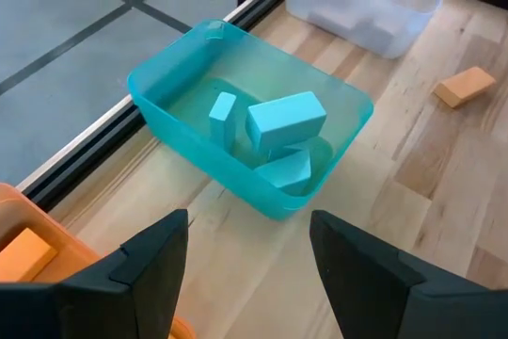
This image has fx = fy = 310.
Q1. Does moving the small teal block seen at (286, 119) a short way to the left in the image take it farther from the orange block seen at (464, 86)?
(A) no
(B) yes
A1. (B)

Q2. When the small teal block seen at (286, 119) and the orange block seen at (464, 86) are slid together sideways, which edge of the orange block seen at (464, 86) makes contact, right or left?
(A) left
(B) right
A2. (A)

